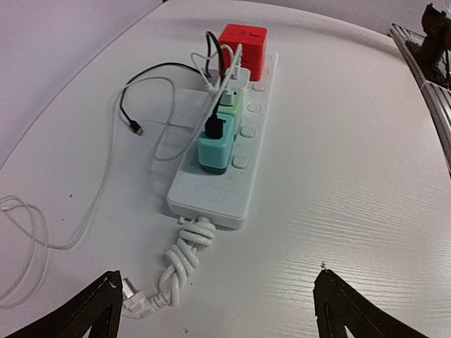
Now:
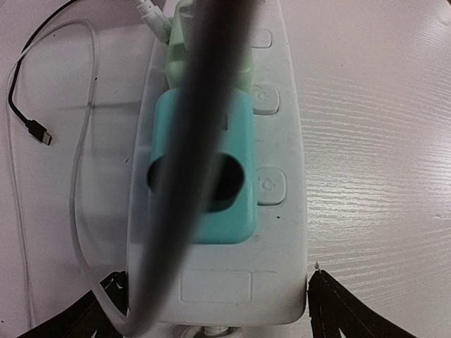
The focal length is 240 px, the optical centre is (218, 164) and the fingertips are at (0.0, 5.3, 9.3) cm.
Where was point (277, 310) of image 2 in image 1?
[232, 209]
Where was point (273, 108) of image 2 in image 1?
[250, 135]
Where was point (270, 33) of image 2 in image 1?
[260, 105]
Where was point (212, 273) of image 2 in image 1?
[210, 185]
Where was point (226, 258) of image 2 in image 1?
[216, 182]
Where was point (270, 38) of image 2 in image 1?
[259, 108]
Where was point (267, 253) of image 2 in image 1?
[233, 184]
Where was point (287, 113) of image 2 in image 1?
[256, 138]
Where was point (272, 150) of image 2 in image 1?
[245, 149]
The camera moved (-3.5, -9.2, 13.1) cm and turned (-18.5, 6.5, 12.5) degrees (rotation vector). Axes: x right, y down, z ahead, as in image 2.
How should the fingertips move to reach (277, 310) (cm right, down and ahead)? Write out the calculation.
Same point in image 1: (232, 209)
Lens distortion: too large to triangulate
Estimated depth: about 8.4 cm
Right of the camera: about 2.4 cm
Down from the camera: about 6.0 cm
From the fingertips = (right, down, depth) - fingertips = (2.4, 6.0, 8.4) - (0.0, 5.3, 9.3) = (2.4, 0.7, -0.9) cm
Would closing now pinch that exact spot? maybe
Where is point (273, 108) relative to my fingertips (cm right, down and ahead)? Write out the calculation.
Same point in image 1: (250, 135)
Lens distortion: small
With the camera's turn undone = (250, 135) rotated by (18.5, -6.5, -12.5) degrees = (208, 47)
Disparity in x = 208 - 273 = -65 px
Pixels from centre = 208 - 218 = -10 px
Depth = (focal length * move right - pixels from centre * move ahead) / disparity = (240 * (-3.5) - (-10) * 13.1) / (-65) = (-840 - (-131)) / (-65) = -709 / (-65) = 10.9 cm
Right of the camera = (x - centre x) * depth / focal length = (273 - 218) * 10.9 / 240 = 2.5 cm
Down from the camera = (y - centre y) * depth / focal length = (108 - 164) * 10.9 / 240 = -2.5 cm
From the fingertips = (right, down, depth) - fingertips = (2.5, -2.5, 10.9) - (0.0, 5.3, 9.3) = (2.5, -7.8, 1.6) cm
Would closing now pinch that exact spot? no
